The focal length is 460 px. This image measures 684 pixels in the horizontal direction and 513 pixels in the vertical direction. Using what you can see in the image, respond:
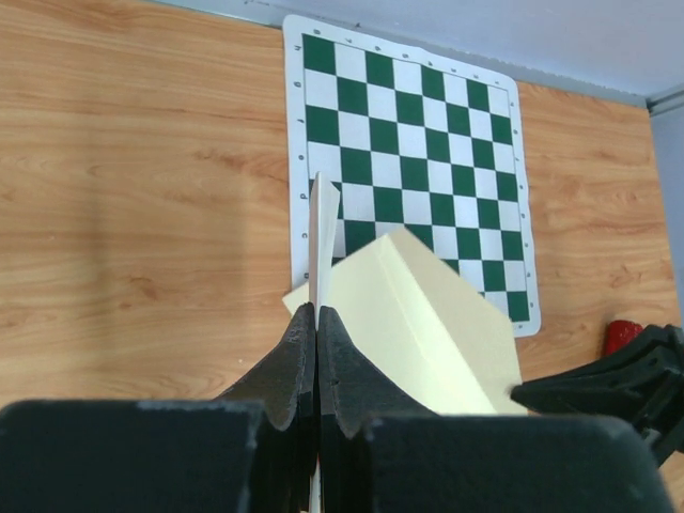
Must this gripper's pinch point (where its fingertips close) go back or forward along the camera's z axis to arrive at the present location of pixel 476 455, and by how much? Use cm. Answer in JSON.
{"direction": "back", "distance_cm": 11.6}

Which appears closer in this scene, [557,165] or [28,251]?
[28,251]

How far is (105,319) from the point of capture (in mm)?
337

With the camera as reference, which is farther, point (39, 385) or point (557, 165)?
point (557, 165)

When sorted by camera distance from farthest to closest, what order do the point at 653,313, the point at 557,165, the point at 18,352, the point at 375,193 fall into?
the point at 653,313 > the point at 557,165 > the point at 375,193 > the point at 18,352

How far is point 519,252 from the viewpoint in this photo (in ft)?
1.913

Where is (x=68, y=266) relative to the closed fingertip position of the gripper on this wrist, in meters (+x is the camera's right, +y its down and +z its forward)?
(-0.192, -0.011, 0.180)

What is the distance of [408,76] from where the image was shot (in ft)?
1.715

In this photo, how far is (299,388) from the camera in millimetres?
83

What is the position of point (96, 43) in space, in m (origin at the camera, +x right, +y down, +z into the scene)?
(-0.195, -0.169, 0.357)

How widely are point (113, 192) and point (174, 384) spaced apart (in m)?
0.157

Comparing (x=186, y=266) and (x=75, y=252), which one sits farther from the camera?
(x=186, y=266)

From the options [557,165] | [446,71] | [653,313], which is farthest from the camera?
[653,313]

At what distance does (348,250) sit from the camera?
454 mm

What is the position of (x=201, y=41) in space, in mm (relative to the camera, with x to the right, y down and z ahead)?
(-124, -190, 403)

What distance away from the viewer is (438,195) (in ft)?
1.720

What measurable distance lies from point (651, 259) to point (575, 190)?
204 mm

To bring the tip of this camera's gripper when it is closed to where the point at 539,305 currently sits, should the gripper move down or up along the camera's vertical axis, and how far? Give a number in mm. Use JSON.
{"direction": "down", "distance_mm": 43}

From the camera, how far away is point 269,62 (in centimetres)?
43.5

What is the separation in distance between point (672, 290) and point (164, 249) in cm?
79.4

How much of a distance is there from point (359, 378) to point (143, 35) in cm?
39.3

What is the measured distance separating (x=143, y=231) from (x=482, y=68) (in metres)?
0.460

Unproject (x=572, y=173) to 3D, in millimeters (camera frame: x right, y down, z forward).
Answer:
(323, -117, 663)

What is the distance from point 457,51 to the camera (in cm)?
57.3

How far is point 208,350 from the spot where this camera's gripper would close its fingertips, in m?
0.253

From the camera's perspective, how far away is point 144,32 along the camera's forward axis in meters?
0.378
